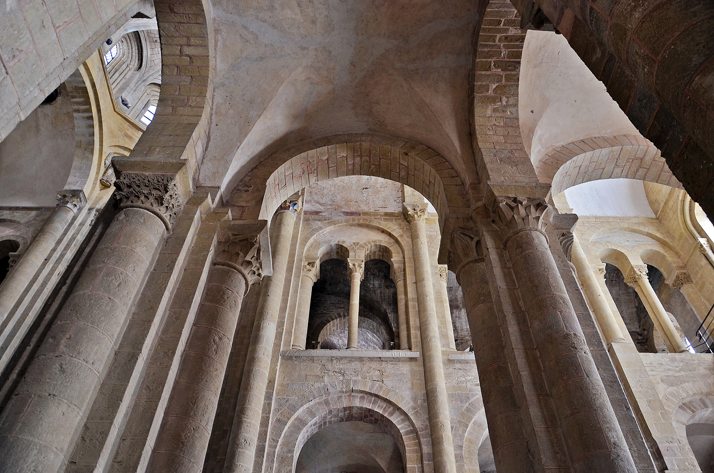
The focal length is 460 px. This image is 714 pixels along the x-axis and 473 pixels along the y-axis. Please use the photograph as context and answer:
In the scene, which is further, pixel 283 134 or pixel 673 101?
pixel 283 134

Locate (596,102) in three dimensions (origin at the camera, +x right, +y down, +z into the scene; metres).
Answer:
(3.32, -1.86, 6.32)

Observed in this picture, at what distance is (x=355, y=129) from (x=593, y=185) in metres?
9.58

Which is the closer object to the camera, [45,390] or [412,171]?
[45,390]

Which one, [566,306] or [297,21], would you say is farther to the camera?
[297,21]

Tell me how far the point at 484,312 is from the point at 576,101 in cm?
370

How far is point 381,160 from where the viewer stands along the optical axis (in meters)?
6.62

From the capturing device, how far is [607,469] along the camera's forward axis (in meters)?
2.85

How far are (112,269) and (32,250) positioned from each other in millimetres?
5815

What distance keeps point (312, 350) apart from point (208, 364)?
5969 millimetres

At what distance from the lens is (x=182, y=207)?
4.52m

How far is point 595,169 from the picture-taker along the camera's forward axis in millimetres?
6730

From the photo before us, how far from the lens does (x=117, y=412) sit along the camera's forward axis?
2941 mm

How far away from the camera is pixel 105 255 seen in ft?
11.5

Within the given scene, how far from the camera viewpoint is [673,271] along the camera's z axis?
11758mm

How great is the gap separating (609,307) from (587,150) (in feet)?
18.0

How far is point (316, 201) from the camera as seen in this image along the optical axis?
43.4 ft

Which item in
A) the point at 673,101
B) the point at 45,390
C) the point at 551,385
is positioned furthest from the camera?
the point at 551,385

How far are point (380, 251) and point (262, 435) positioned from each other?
19.9ft

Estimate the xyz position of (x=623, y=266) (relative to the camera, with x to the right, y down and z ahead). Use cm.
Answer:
(702, 80, 1198)

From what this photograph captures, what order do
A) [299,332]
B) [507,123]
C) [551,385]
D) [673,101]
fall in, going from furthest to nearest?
1. [299,332]
2. [507,123]
3. [551,385]
4. [673,101]

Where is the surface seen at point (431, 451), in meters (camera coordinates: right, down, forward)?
(1.31, 3.80, 8.07)

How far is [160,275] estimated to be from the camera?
384 cm
